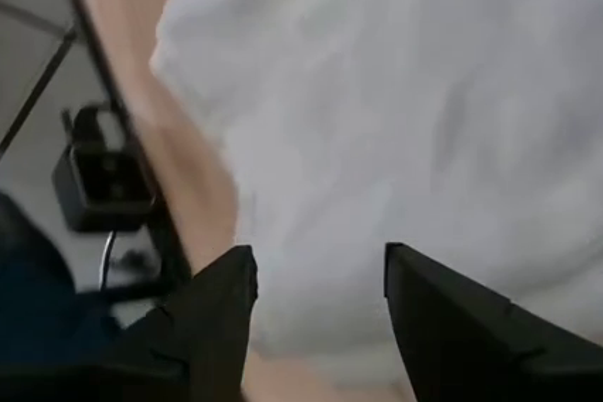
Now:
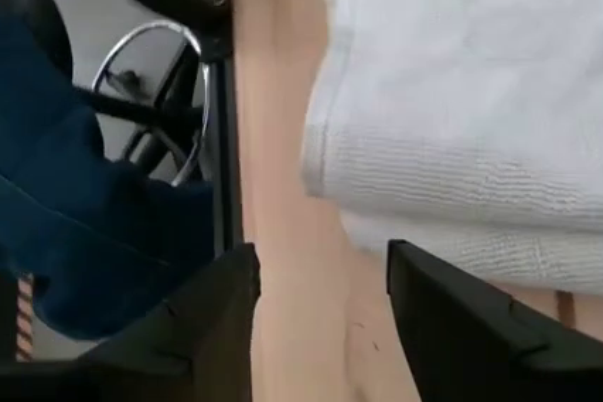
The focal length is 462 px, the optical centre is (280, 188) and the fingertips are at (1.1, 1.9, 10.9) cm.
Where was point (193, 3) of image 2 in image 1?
[125, 216]
